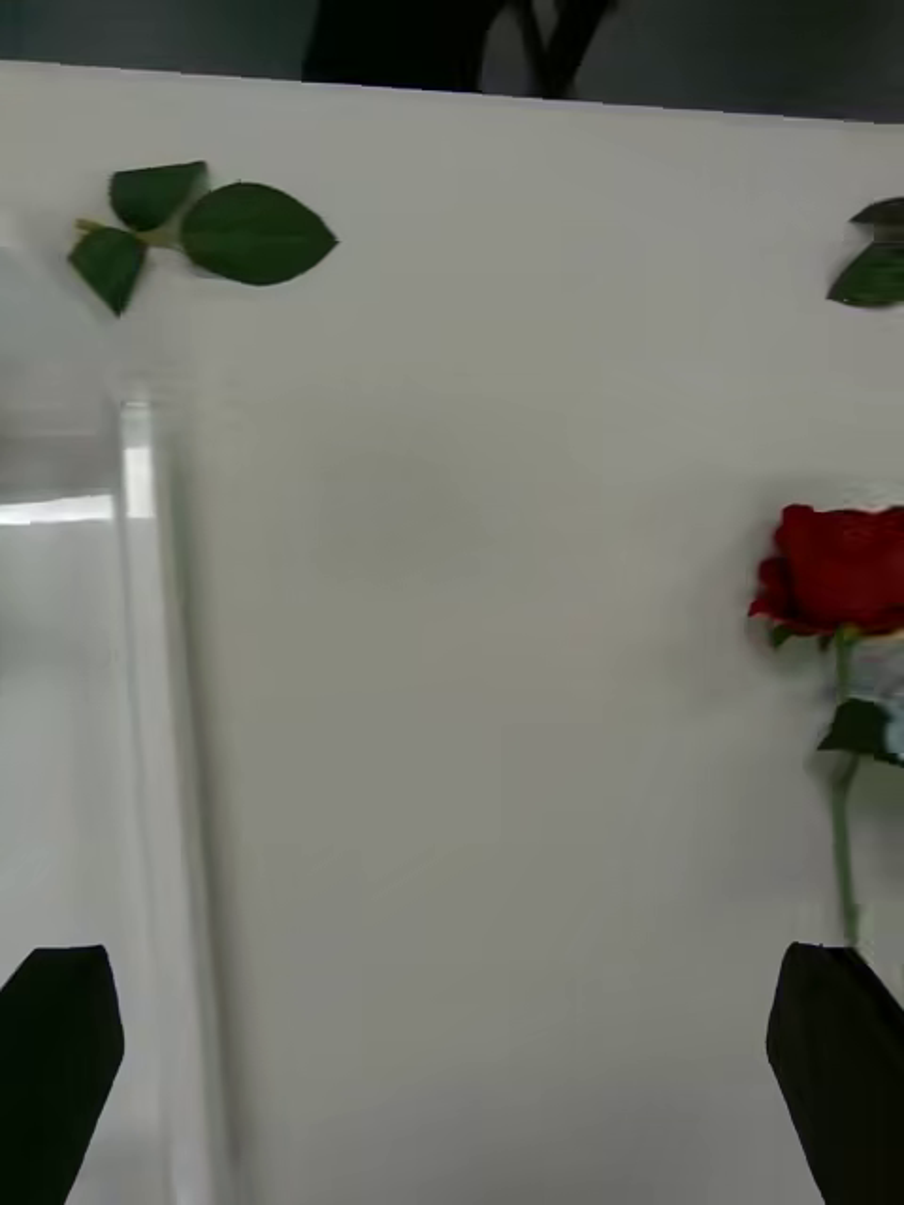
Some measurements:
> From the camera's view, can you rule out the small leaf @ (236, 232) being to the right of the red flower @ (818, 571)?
yes
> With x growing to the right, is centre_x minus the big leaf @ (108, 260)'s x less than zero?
no
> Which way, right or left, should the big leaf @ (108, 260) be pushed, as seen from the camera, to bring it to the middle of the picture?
right
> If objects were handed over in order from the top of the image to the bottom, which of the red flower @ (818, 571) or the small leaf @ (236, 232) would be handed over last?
the red flower
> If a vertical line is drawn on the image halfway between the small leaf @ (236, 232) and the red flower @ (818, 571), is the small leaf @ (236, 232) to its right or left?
left
